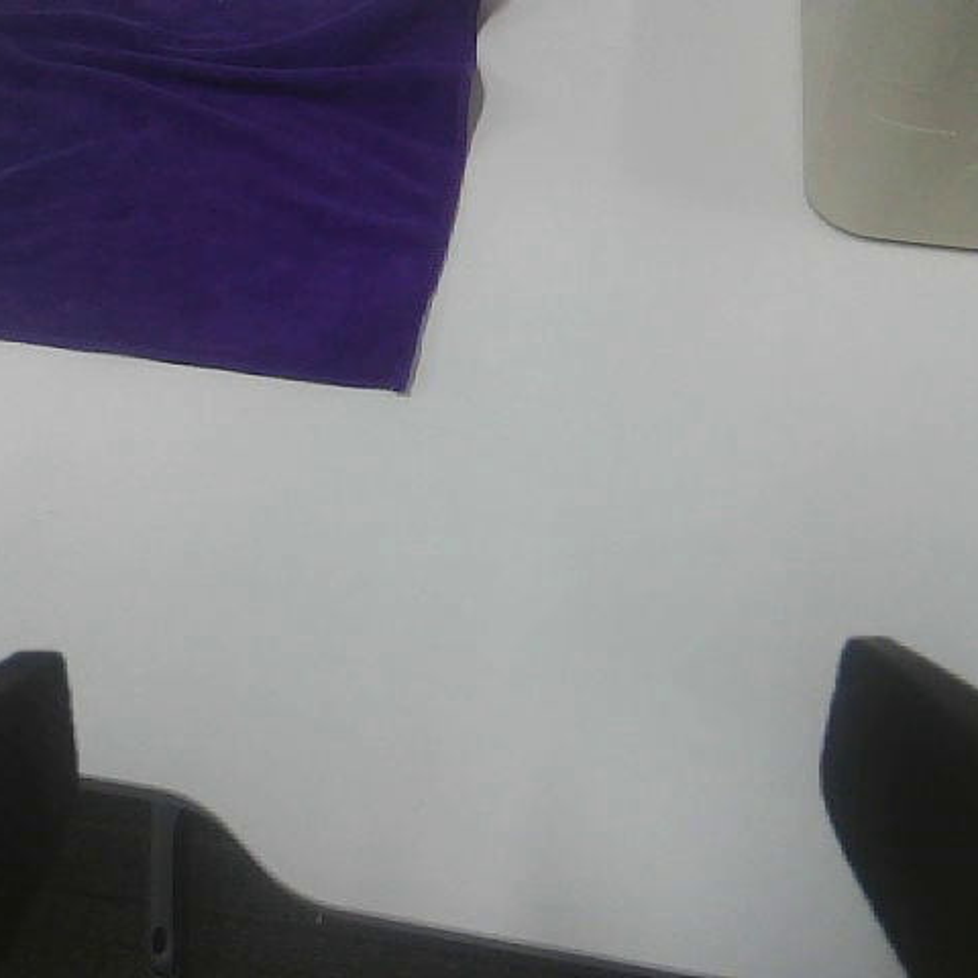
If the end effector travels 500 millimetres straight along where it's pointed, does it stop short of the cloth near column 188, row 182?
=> Nope.
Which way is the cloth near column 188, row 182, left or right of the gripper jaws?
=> Left, that's it.
